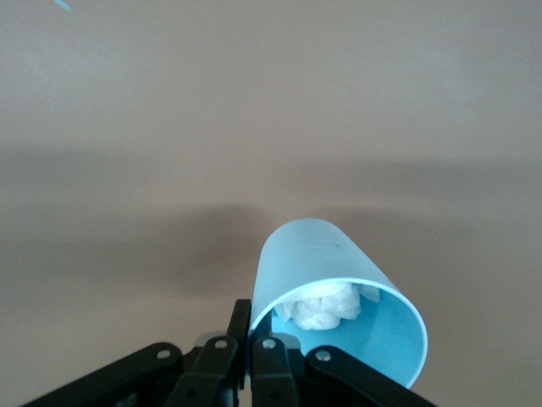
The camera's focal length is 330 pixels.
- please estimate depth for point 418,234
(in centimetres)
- 31.0 centimetres.
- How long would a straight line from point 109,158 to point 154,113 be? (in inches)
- 2.1 inches.
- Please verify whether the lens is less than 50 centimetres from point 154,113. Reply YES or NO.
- YES.
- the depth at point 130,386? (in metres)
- 0.097 metres.
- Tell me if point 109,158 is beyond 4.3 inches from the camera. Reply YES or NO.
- YES.
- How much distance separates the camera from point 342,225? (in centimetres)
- 30.1 centimetres.
